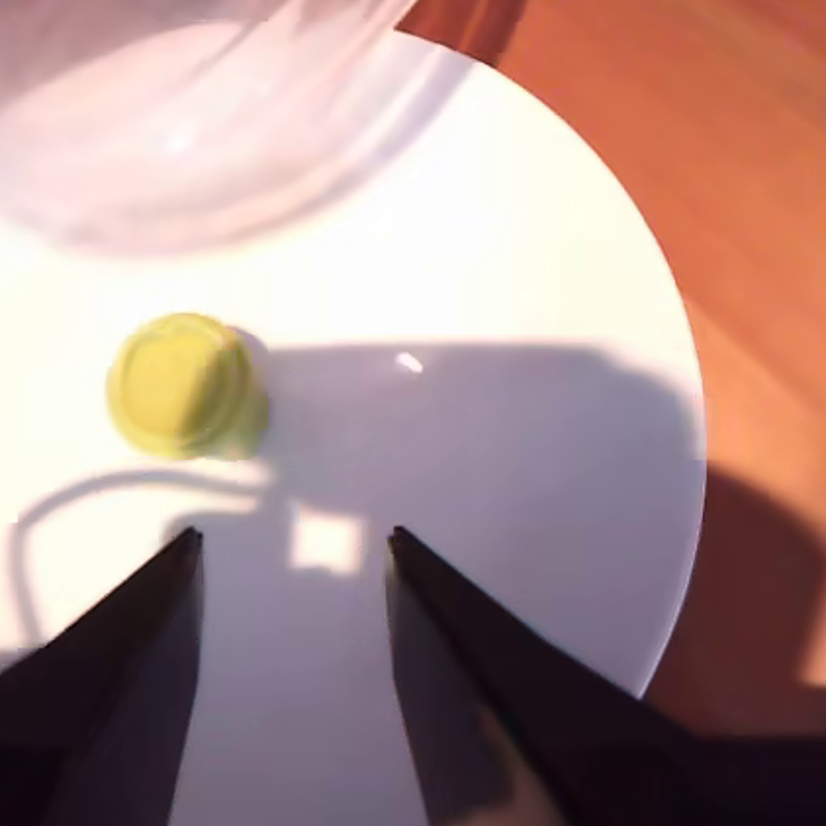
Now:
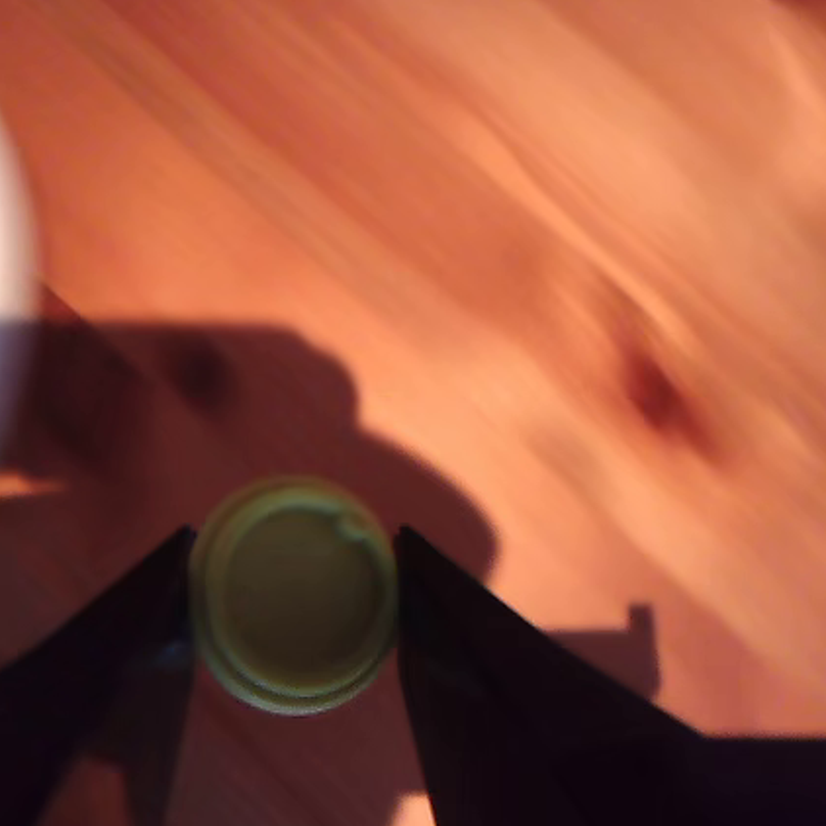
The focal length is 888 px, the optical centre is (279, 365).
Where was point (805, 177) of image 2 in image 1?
out of view
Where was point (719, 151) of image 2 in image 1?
out of view
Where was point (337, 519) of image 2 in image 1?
moved
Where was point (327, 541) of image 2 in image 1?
moved
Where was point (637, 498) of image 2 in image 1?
out of view
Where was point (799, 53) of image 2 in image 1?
out of view
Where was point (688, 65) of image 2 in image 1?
out of view
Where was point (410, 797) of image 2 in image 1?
out of view
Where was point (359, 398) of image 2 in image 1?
out of view
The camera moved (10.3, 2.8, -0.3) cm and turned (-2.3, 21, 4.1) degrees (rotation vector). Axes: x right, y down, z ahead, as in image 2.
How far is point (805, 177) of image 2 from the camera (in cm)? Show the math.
Match in image 1: out of view, so can't triangulate
Depth ≈ 22.6 cm
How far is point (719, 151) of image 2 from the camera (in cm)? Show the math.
Match in image 1: out of view, so can't triangulate
Depth ≈ 22.7 cm
